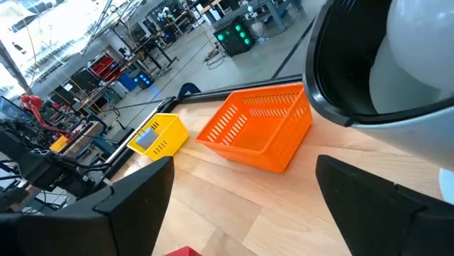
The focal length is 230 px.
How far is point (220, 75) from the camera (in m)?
3.423
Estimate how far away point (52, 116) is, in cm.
376.8
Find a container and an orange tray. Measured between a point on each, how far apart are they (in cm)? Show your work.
Container: pixel (161, 150), depth: about 47.5 cm
Orange tray: pixel (254, 131), depth: about 37.3 cm
Difference in the image plane: about 18.4 cm
Depth difference = 47.5 - 37.3 = 10.2 cm
Straight-line distance = sqrt(difference in the image plane^2 + depth difference^2) = sqrt(18.4^2 + 10.2^2) = 21.0 cm
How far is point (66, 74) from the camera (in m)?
3.880
